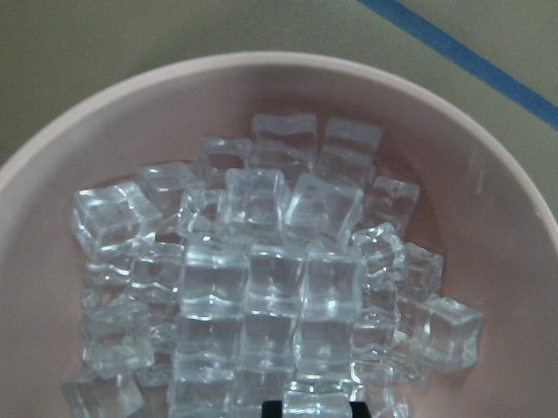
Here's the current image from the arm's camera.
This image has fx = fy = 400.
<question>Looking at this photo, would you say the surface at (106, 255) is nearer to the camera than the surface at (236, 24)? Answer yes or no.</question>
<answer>yes</answer>
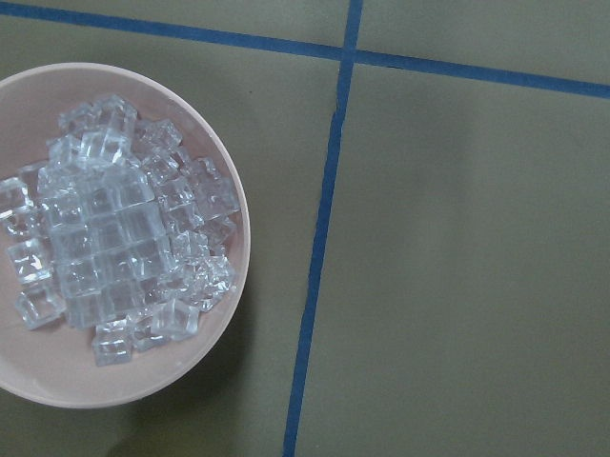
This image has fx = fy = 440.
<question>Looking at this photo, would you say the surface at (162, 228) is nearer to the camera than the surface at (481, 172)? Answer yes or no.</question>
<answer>yes</answer>
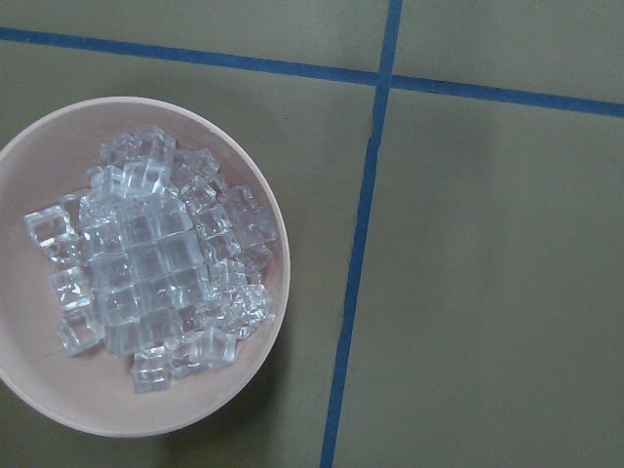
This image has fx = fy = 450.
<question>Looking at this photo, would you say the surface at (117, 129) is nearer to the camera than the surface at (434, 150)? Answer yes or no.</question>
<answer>yes</answer>
